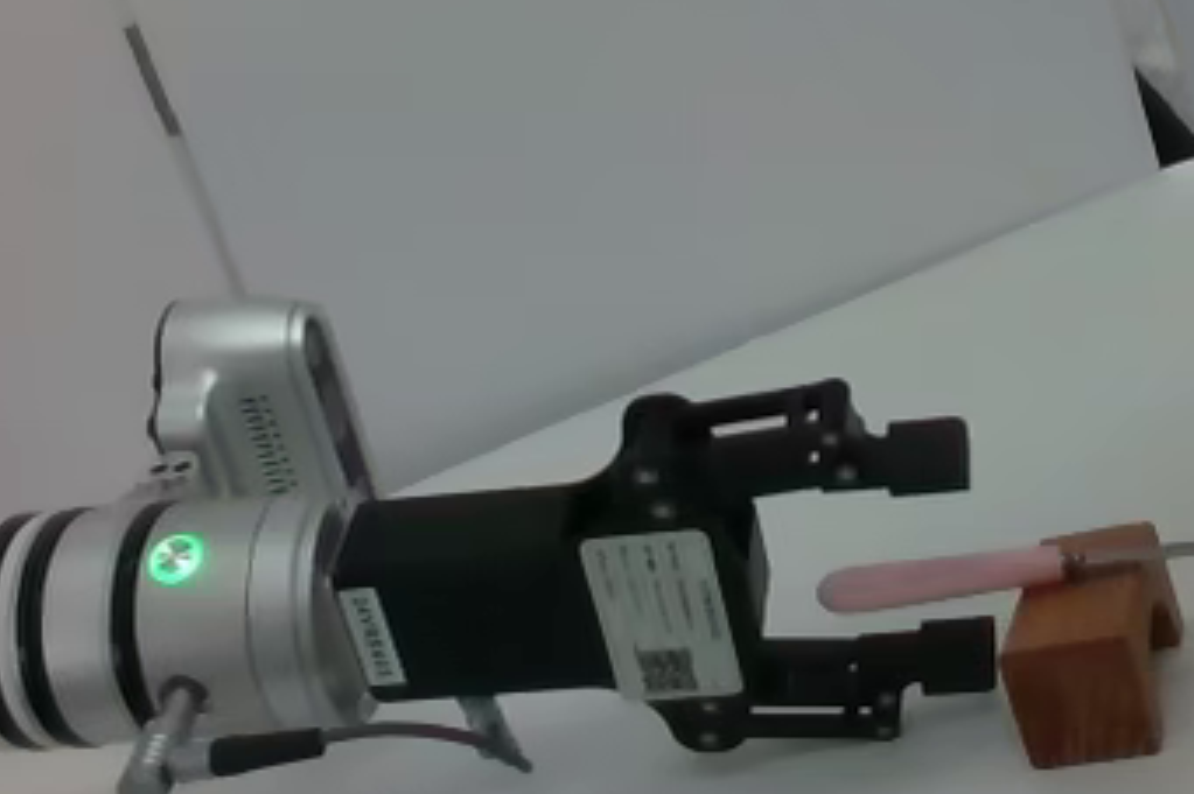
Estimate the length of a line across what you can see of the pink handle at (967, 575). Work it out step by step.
Actual size ≈ 6.0 cm
Endpoints: (817, 594), (1064, 563)
Size in pixels = √((1064 − 817)² + (594 − 563)²) = 249 px
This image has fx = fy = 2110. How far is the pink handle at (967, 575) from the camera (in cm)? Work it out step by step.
Distance from the camera = focal length × actual size ÷ size in pixels = 2110 × 6.0 ÷ 249 = 50.8 cm
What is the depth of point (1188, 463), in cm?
62.0
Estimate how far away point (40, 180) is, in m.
0.80
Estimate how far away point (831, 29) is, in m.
0.90
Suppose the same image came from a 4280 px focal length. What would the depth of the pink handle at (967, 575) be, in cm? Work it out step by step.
Distance from the camera = focal length × actual size ÷ size in pixels = 4280 × 6.0 ÷ 249 = 103.1 cm
